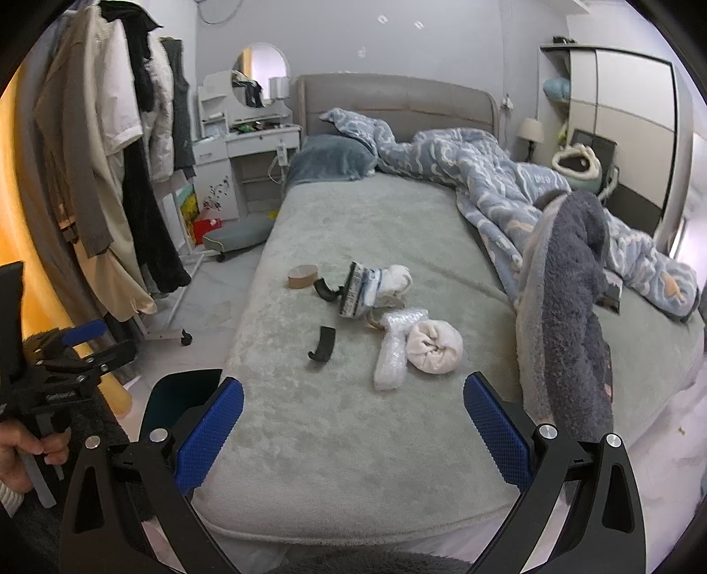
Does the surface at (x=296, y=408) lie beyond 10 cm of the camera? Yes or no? Yes
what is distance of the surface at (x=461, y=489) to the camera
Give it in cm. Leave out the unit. 19
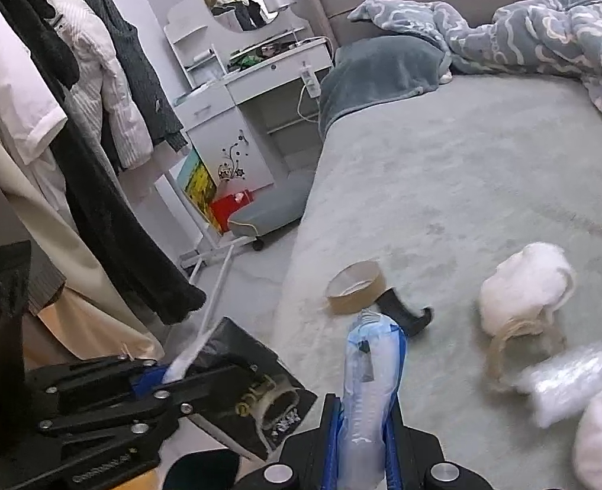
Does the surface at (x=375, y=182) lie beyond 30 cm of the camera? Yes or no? Yes
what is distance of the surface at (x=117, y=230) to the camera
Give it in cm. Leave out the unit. 66
